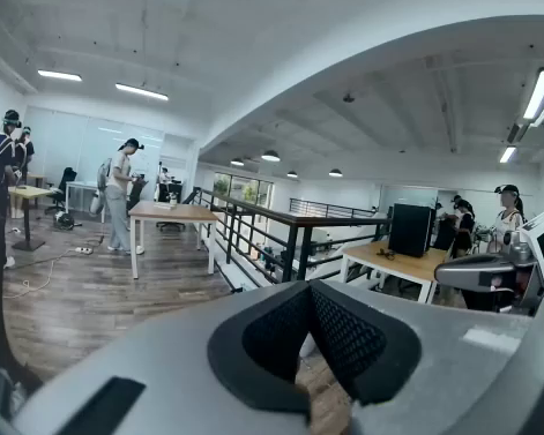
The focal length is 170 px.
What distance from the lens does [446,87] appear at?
145.7 cm

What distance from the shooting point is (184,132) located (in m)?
4.51

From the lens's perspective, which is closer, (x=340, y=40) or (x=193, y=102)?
(x=340, y=40)

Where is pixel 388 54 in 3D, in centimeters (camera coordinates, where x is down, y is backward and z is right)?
(-101.6, -64.3, 68.6)

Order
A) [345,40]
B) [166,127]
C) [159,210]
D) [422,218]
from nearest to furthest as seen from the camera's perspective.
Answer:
1. [345,40]
2. [422,218]
3. [159,210]
4. [166,127]

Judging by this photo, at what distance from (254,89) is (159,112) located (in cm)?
353.8

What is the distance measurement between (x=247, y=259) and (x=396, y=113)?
4.25m

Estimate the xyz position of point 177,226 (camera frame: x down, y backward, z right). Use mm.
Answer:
(269, -4300, -2366)

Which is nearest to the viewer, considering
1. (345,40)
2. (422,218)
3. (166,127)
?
(345,40)

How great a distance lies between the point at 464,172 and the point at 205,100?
8589mm

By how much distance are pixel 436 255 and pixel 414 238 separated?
0.41 meters

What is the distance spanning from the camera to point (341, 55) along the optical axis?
850 mm

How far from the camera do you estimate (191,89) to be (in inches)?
152.76

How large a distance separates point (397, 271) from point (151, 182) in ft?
17.72

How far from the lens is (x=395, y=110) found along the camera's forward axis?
9.102 ft

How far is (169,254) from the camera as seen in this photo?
2.69m

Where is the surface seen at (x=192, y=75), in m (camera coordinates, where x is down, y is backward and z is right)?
(-3.316, -3.372, -2.121)

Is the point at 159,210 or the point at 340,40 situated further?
the point at 159,210

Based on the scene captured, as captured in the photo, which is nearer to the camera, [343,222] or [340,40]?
[340,40]

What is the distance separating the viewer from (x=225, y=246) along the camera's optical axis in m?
2.92

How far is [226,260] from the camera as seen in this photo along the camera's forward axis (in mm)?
2532

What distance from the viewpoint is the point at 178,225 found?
439.4 cm

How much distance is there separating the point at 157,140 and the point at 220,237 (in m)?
3.36
